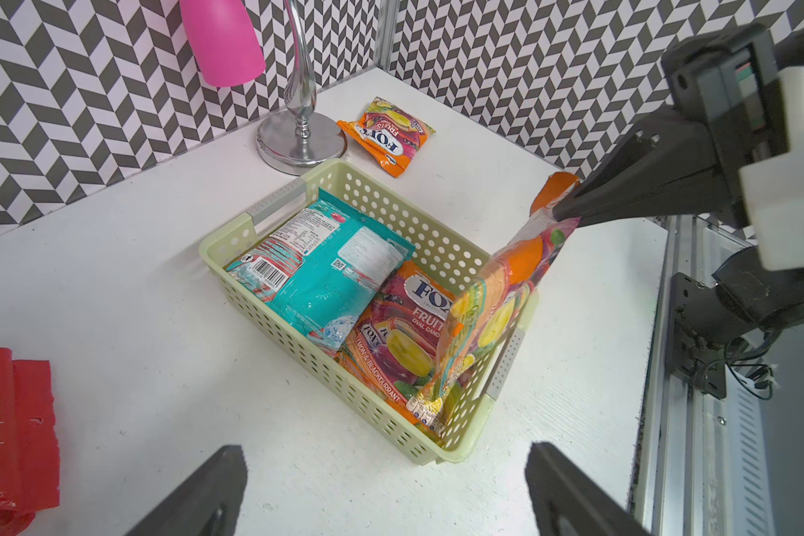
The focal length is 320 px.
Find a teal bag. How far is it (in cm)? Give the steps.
Pixel: (319, 268)
Opposite edges: (278, 314), (356, 210)
Size in pixels = sqrt((356 - 278)**2 + (314 - 210)**2) = 130 px
True size ~ 15.2 cm
Distance from the camera = focal length * true size / size in pixels = 320 * 15.2 / 130 = 37.4 cm
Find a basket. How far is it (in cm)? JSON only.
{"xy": [450, 258], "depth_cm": 40.6}
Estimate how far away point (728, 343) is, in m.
0.41
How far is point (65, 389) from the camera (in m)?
0.30
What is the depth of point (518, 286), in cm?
20.6
